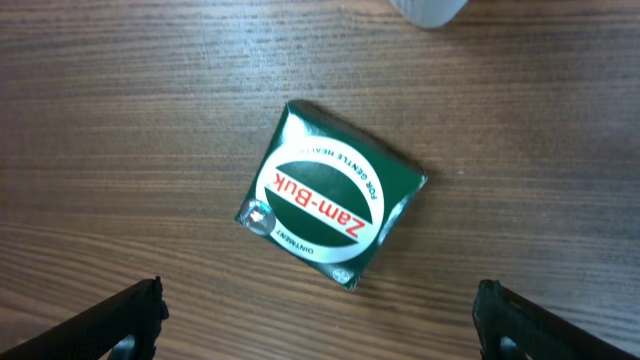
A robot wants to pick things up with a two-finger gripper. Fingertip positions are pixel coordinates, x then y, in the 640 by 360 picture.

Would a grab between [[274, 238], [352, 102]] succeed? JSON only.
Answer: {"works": true}

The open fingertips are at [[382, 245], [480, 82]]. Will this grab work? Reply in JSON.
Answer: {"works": false, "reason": "finger_hits_object"}

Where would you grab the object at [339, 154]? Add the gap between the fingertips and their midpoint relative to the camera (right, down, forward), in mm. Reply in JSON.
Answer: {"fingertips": [[254, 145], [408, 233]], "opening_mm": 85, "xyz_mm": [4, 4, 155]}

